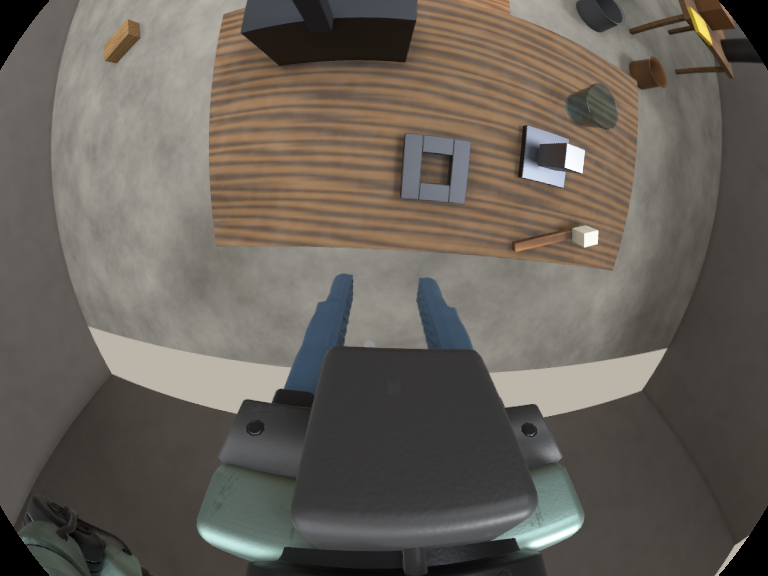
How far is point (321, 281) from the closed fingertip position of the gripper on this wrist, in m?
1.308

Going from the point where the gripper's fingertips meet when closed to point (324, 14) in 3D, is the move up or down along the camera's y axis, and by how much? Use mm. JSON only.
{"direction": "up", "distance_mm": 328}

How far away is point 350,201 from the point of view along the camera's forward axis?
1.711 ft

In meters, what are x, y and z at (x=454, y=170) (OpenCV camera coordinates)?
(0.136, -0.227, 0.469)

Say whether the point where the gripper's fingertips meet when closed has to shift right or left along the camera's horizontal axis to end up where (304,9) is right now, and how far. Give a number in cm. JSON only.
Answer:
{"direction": "left", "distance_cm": 9.3}

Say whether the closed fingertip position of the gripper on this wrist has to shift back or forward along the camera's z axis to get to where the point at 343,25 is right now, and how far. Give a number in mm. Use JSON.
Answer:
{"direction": "forward", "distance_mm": 81}

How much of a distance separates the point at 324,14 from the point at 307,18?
0.023 m

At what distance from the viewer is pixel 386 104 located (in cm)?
43.5

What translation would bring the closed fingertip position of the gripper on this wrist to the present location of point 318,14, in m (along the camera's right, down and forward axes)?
(-0.079, -0.327, 0.021)

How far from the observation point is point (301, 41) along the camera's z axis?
0.290m

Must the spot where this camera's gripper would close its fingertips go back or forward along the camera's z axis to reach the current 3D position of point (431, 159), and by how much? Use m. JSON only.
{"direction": "forward", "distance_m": 0.316}

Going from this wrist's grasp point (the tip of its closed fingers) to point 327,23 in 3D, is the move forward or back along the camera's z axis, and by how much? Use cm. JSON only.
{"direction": "forward", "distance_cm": 4.6}

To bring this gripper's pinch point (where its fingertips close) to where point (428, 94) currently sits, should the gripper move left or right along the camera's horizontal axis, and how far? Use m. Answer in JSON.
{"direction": "right", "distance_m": 0.087}

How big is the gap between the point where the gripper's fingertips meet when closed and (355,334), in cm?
145.4

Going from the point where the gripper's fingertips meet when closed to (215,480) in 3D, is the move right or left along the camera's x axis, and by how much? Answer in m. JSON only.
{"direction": "left", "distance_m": 0.036}

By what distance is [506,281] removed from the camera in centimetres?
144.3

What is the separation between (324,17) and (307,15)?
0.071 ft

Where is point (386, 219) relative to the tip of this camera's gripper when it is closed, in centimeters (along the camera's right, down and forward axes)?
(0.4, -14.2, 37.1)

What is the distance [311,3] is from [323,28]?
0.070 meters

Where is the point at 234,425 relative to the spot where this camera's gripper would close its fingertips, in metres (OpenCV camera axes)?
(-0.037, 0.033, -0.118)
